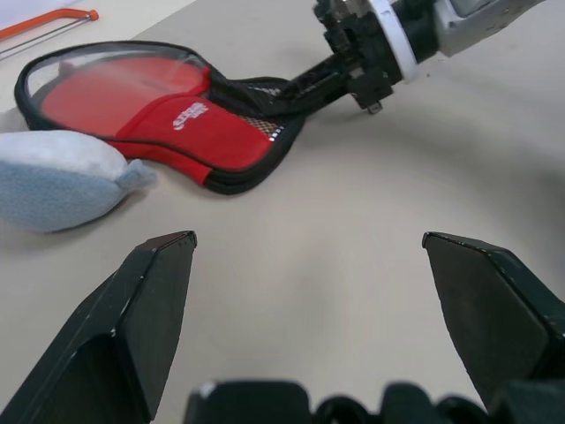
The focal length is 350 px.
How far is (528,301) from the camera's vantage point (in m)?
0.06

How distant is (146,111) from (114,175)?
0.301 feet

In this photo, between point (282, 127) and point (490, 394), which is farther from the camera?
point (282, 127)

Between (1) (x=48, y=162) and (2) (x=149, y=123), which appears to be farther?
(2) (x=149, y=123)

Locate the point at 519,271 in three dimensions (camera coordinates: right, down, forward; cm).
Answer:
(4.8, 1.2, 6.9)

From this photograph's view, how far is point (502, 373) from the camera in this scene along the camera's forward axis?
6.9 centimetres

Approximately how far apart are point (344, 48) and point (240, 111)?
10.3cm

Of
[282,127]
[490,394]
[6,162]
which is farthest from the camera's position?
[282,127]

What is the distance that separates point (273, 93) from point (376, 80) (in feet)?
0.30

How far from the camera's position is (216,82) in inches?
12.98

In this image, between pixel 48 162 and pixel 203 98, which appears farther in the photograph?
pixel 203 98

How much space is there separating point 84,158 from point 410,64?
229mm

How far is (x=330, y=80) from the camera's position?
0.28m

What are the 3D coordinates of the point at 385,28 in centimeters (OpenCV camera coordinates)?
(6.9, -12.4, 23.3)

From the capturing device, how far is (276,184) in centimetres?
27.6

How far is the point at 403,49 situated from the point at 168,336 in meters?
0.24

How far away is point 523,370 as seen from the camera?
63mm

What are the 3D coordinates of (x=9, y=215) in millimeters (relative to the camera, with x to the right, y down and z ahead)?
(-173, 1, 218)

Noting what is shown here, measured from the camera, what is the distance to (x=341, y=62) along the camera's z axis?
0.26 m

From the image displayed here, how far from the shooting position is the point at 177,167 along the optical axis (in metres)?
0.28

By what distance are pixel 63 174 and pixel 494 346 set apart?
0.23 meters

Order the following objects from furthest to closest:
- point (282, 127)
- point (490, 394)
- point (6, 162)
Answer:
1. point (282, 127)
2. point (6, 162)
3. point (490, 394)

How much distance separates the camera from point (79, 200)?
8.94 inches
